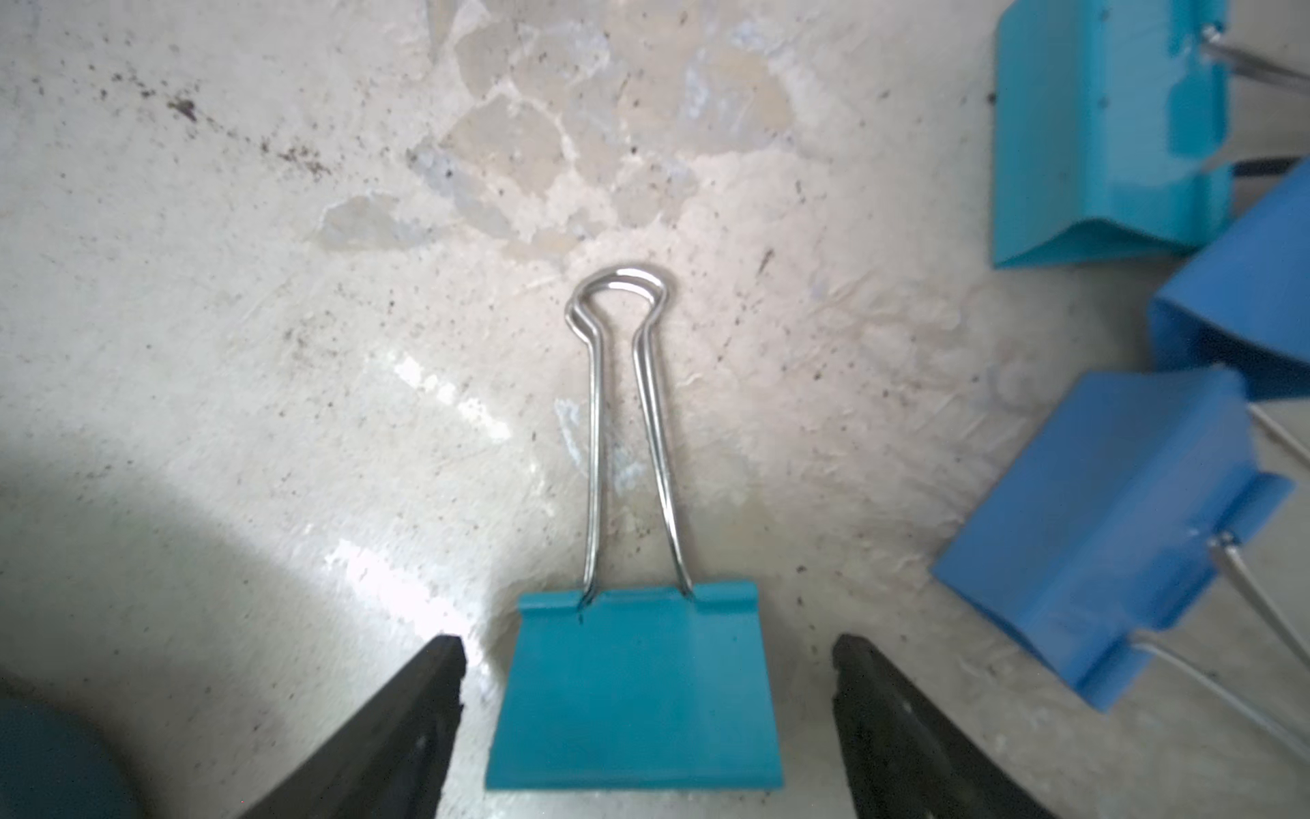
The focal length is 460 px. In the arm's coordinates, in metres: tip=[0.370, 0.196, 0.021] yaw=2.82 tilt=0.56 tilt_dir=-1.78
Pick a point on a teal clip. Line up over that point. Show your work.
Teal clip: at (636, 694)
Where the gripper would land: (650, 669)
Offset right in the image ≈ -0.001 m
Offset up in the image ≈ 0.001 m
Image right, in the arm's axes = (cos(yaw), sin(yaw)) = (cos(2.82), sin(2.82)) = (-0.949, 0.316)
Image up, in the arm's axes = (-sin(yaw), cos(yaw)) = (-0.316, -0.949)
Move = offset right · image right + offset up · image up = -0.001 · (-0.949, 0.316) + 0.001 · (-0.316, -0.949) = (0.001, -0.001) m
Goal = tip + move = (0.370, 0.196) + (0.001, -0.001) = (0.371, 0.195) m
Length of the move = √(0.001² + (-0.001)²) = 0.001 m
Lined up before the move (within 0.02 m)? 0.001 < 0.02, so yes
